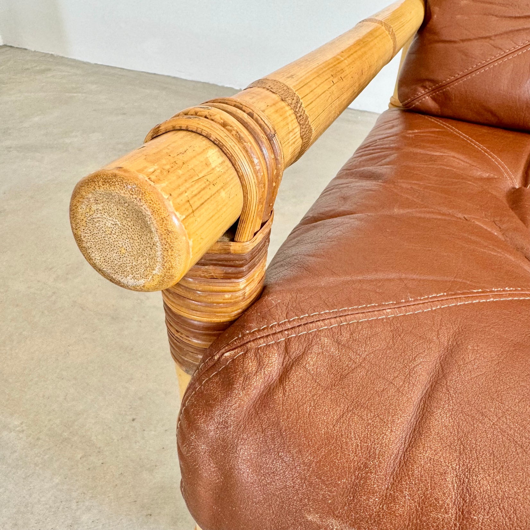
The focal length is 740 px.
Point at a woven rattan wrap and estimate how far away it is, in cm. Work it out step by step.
Location: (235, 251)
Endpoints: (192, 371), (247, 104)
Span in the image = √((247 - 192)² + (371 - 104)²) = 273 px
Actual span ≈ 15.6 cm
Depth = focal length × actual span / span in the image = 740 × 15.6 / 273 = 42.3 cm
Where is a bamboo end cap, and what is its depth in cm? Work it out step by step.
Location: (128, 230)
Endpoints: (81, 179), (176, 282)
Span in the image = √((176 - 81)² + (282 - 179)²) = 140 px
Actual span ≈ 6.7 cm
Depth = focal length × actual span / span in the image = 740 × 6.7 / 140 = 35.4 cm
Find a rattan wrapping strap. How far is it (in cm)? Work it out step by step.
Location: (214, 296)
Endpoints: (172, 355), (272, 215)
Span in the image = √((272 - 172)² + (355 - 215)²) = 172 px
Actual span ≈ 10.4 cm
Depth = focal length × actual span / span in the image = 740 × 10.4 / 172 = 44.7 cm
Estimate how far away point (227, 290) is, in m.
0.44
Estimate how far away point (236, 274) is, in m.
0.43
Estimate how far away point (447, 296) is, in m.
0.49
